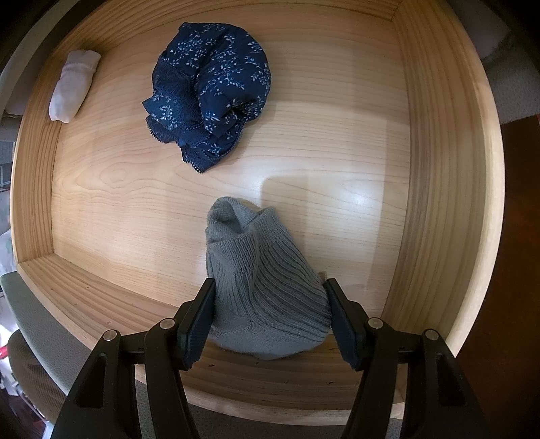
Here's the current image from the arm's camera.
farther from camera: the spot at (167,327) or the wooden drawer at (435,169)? The wooden drawer at (435,169).
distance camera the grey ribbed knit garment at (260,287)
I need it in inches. 3.8in.
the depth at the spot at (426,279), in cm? 9.1cm.
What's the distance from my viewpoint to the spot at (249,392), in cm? 8.7cm.
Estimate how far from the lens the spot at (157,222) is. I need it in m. 0.156m.
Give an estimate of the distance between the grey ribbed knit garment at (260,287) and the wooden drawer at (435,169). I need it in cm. 12.1cm.
